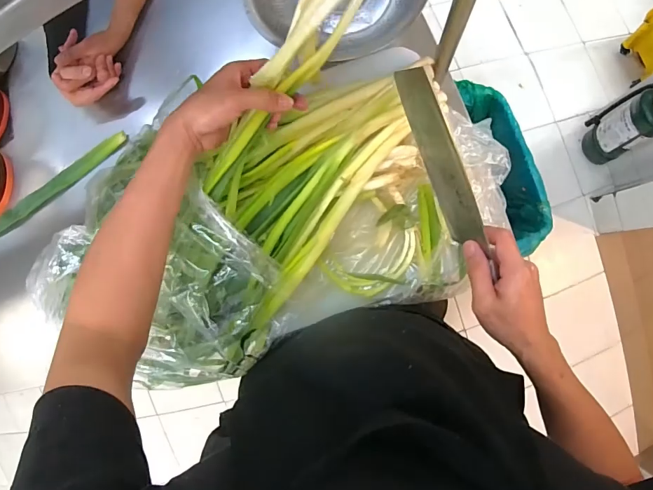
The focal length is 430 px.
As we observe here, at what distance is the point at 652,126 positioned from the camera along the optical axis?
93.8 centimetres

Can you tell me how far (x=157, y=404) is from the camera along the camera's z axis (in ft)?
4.943

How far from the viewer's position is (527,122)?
4.688 feet

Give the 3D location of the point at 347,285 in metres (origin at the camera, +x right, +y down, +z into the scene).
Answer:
(0.028, 0.055, 0.586)

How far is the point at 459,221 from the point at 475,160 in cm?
14.2

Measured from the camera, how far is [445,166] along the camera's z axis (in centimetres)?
40.9

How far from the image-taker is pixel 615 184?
1372 millimetres

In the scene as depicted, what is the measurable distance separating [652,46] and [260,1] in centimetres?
162.0

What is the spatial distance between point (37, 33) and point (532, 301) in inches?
42.68

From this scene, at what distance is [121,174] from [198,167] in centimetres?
14.9

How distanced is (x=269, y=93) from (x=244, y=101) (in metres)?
0.029

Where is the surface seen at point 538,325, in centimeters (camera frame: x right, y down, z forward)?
(22.1, 8.8, 40.8)

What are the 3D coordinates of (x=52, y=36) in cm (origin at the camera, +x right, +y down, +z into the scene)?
(-54.4, -38.9, 64.1)

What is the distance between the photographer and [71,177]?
65.6 centimetres

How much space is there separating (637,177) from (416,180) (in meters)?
1.137

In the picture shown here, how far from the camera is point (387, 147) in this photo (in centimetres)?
54.5

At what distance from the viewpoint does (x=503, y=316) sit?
404 mm

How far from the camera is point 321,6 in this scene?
1.234ft
